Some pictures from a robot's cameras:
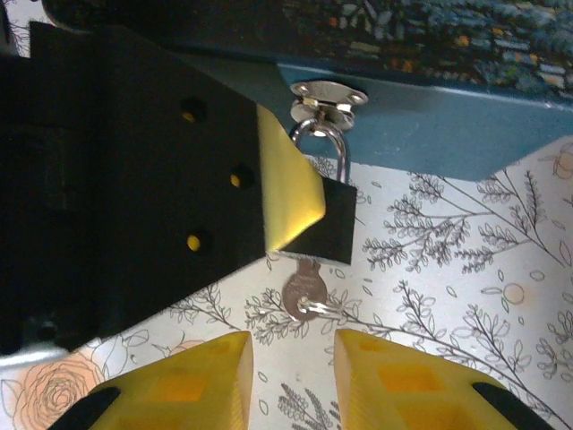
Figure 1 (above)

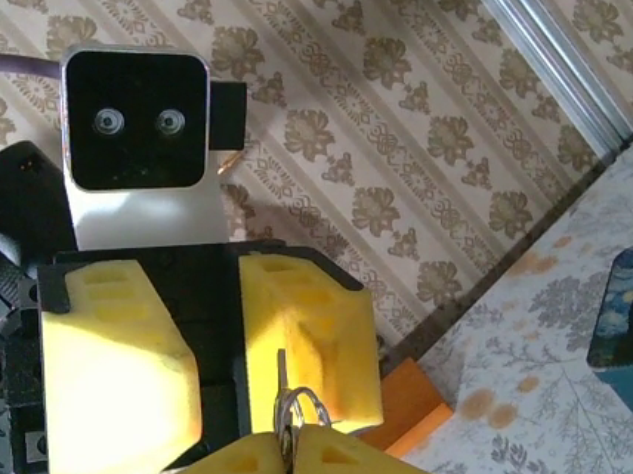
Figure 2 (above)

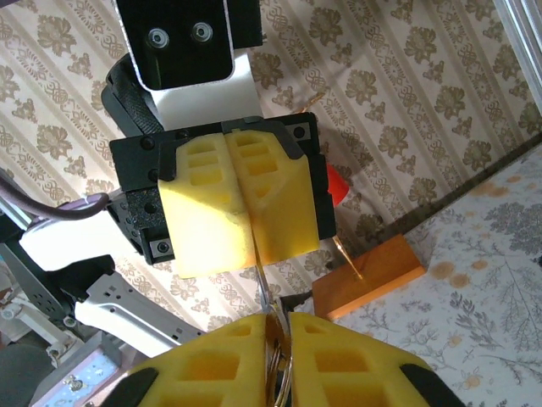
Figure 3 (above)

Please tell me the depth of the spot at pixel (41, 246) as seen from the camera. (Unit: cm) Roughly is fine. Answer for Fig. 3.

36cm

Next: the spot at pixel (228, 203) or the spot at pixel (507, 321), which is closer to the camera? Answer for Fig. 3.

the spot at pixel (228, 203)

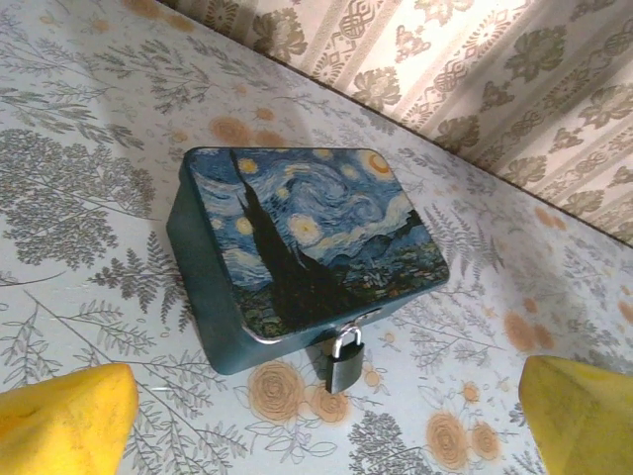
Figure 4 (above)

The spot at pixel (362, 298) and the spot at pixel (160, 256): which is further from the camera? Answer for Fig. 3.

the spot at pixel (362, 298)

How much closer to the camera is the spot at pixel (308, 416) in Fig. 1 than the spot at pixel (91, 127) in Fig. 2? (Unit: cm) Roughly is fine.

2cm

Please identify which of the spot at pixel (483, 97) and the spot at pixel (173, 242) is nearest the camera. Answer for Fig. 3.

the spot at pixel (173, 242)

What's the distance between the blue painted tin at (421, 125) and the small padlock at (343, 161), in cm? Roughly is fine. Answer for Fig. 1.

3cm

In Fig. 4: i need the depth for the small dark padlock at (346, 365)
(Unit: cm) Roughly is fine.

26cm

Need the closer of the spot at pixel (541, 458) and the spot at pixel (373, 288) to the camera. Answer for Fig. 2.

the spot at pixel (541, 458)

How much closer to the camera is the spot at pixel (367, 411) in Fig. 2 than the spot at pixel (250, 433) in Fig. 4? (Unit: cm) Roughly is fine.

11cm

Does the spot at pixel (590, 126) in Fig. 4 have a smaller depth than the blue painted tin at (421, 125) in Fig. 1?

no

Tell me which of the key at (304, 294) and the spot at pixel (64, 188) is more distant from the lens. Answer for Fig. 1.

the key at (304, 294)

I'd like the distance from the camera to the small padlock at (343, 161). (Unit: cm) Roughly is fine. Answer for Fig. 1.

13cm

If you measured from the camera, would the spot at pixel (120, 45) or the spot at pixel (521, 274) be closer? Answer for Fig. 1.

the spot at pixel (120, 45)

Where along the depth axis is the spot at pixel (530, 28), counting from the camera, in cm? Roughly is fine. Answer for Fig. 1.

10cm

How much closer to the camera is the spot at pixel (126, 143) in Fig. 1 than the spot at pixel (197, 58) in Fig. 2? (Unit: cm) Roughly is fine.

11cm

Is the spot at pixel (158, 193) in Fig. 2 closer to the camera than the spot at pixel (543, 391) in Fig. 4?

no

